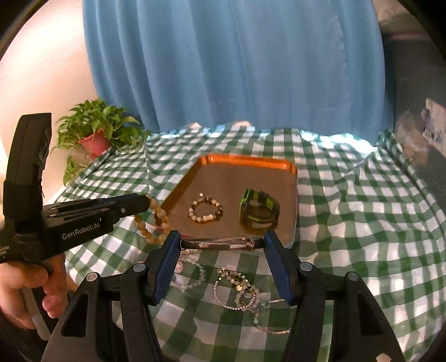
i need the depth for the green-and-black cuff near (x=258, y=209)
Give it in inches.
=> About 11.1 in.
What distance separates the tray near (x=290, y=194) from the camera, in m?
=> About 0.317 m.
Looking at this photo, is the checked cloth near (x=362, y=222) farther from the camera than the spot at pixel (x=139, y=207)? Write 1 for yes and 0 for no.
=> 1
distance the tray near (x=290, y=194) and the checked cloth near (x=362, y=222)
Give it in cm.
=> About 15.7 cm.
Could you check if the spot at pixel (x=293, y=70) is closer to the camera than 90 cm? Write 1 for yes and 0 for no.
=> 1
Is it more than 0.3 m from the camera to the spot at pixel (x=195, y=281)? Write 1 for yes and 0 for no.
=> 0
